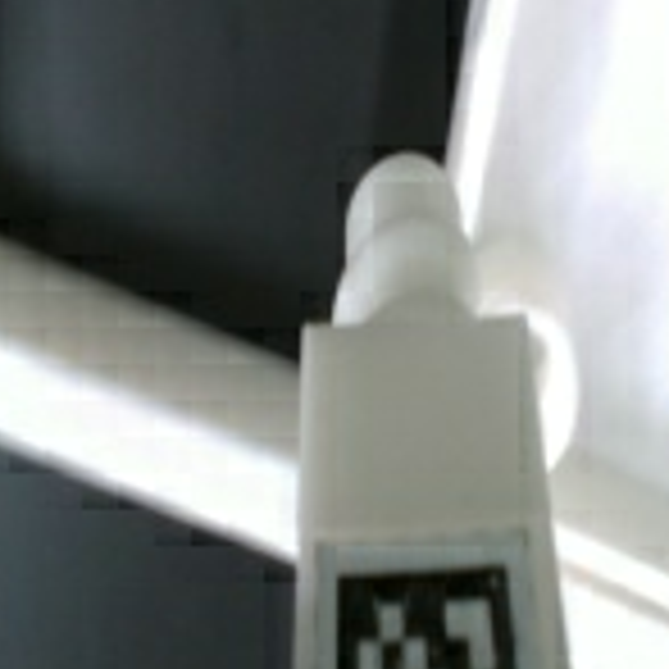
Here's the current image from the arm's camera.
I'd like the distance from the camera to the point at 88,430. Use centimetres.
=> 22.1 centimetres
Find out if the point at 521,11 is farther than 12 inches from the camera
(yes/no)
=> no
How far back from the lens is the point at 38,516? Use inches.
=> 10.7 inches
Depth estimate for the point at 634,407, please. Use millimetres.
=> 218 millimetres
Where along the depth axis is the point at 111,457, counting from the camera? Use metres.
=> 0.223 metres
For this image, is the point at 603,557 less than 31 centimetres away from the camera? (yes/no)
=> yes
